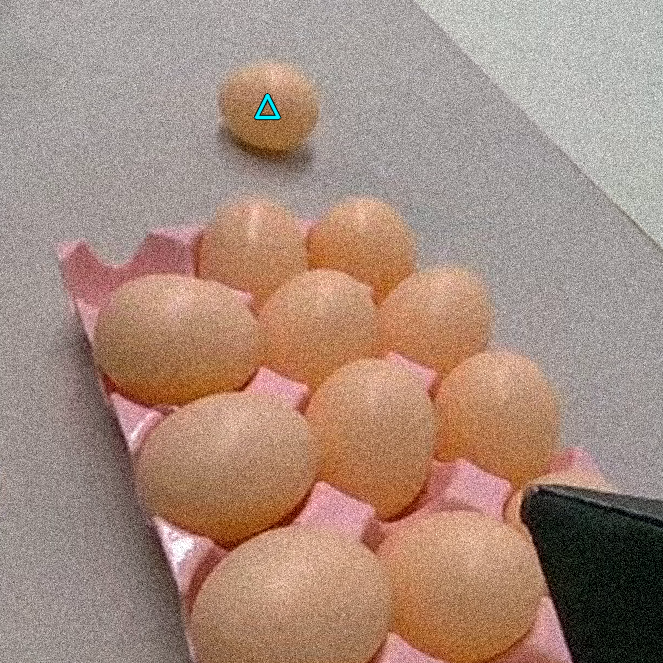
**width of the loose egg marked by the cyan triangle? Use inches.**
approx. 1.9 inches

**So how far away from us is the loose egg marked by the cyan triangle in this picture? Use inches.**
approx. 15.3 inches

